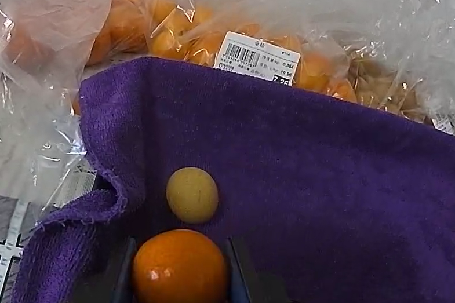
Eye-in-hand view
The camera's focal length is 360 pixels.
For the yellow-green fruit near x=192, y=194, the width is 23 millimetres.
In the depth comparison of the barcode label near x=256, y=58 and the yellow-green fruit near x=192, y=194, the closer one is the yellow-green fruit.
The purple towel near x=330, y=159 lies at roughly 211 millimetres from the camera.
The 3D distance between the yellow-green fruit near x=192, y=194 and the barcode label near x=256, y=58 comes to 136 millimetres.
